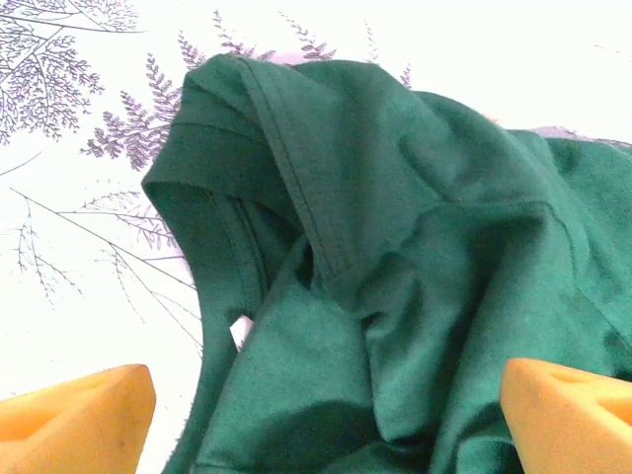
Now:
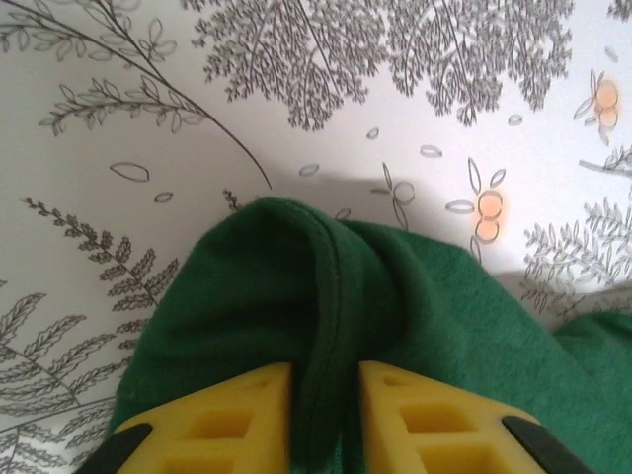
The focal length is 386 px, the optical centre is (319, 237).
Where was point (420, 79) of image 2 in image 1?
out of view
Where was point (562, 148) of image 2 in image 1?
[564, 29]
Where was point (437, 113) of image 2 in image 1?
out of view
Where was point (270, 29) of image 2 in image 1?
out of view
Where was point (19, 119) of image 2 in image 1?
out of view
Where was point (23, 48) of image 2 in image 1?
out of view
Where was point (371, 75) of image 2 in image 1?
out of view
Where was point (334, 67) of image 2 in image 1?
out of view
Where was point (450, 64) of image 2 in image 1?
out of view
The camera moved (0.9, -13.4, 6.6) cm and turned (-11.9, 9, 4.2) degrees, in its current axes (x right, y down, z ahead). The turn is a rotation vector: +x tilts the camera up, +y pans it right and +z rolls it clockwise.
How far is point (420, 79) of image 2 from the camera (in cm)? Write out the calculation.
In image 1: out of view, so can't triangulate
Depth by eye ≈ 11.1 cm
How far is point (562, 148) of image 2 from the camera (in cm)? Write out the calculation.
In image 1: (564, 29)
Lens distortion: small
Without the rotation = (564, 29) rotated by (11.9, -9, -4.2) degrees = (495, -82)
Disparity in y = -82 - 148 = -230 px
Pixels from centre = -82 - 237 = -319 px
Depth = (focal length · move down - pixels from centre · move ahead) / disparity = (386 · (-13.4) - (-319) · 6.6) / (-230) = (-5172.4 - (-2105.4)) / (-230) = -3067 / (-230) = 13.3 cm
